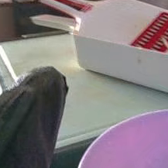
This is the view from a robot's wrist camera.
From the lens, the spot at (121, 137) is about 0.199 m away.
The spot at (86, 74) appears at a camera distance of 0.391 m.
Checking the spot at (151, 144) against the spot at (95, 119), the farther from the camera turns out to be the spot at (95, 119).
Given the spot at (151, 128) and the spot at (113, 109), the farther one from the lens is the spot at (113, 109).
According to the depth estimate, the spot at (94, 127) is 0.275 m from the camera.
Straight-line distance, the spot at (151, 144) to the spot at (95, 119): 0.089 m.
